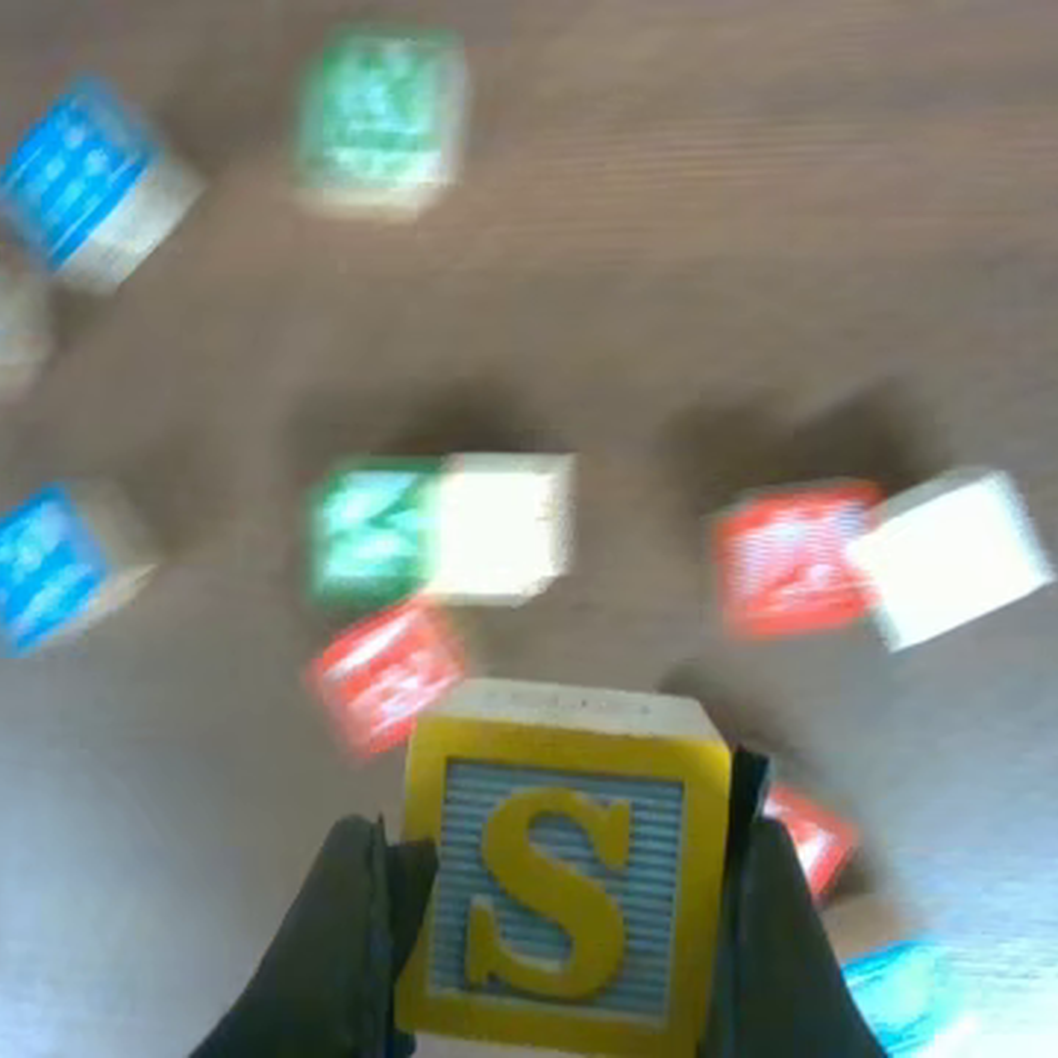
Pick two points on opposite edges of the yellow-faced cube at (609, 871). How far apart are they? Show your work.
Real size ≈ 2.4 cm
Edge pixels: (441, 857), (719, 881)
Size in the image = √((719 - 441)² + (881 - 857)²) = 279 px
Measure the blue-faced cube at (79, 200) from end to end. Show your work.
Real size ≈ 4.4 cm
Edge pixels: (31, 249), (150, 130)
Size in the image = √((150 - 31)² + (249 - 130)²) = 168 px
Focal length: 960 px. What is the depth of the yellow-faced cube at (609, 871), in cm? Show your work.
Depth = focal length × real size / size in the image = 960 × 2.4 / 279 = 8.3 cm
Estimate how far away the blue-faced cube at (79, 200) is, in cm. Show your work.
Depth = focal length × real size / size in the image = 960 × 4.4 / 168 = 25.1 cm
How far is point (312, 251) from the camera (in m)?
0.273
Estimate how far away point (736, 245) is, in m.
0.258
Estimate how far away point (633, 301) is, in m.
0.263
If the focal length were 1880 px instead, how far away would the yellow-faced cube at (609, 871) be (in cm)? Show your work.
Depth = focal length × real size / size in the image = 1880 × 2.4 / 279 = 16.2 cm
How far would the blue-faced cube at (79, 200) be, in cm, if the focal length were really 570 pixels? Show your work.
Depth = focal length × real size / size in the image = 570 × 4.4 / 168 = 14.9 cm
